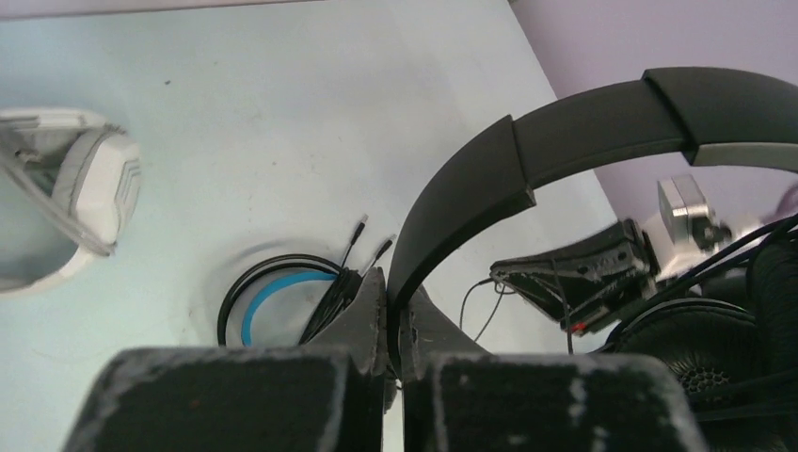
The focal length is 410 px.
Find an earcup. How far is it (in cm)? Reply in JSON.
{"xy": [78, 157], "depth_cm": 37.0}
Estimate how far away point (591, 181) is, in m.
0.79
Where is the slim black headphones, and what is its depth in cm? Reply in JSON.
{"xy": [716, 115], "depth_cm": 7.3}
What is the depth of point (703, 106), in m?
0.07
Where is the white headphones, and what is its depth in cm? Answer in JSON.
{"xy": [89, 204], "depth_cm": 37.2}
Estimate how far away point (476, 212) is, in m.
0.08
